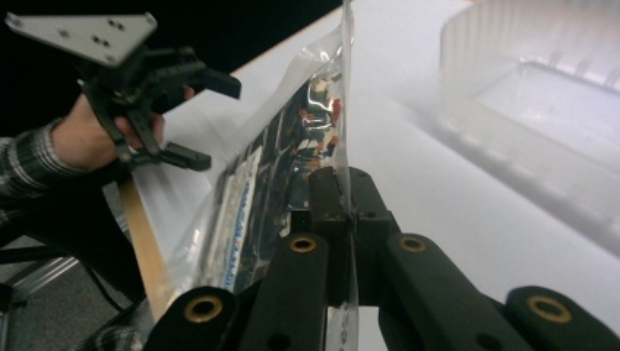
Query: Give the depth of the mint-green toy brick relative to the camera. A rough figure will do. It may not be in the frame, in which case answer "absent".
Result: absent
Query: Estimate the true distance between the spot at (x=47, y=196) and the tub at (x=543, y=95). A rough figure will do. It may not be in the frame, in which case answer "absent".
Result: They're about 52 centimeters apart.
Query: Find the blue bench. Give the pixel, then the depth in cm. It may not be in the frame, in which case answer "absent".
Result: absent
